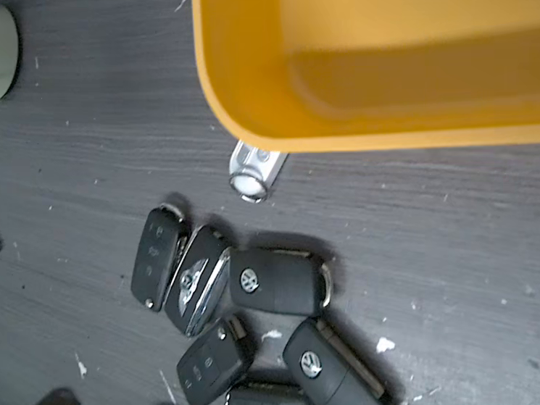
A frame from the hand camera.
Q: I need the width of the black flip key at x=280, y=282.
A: 35 millimeters
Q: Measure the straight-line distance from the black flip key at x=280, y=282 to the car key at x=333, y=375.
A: 55 millimeters
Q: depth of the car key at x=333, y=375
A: 260 millimeters
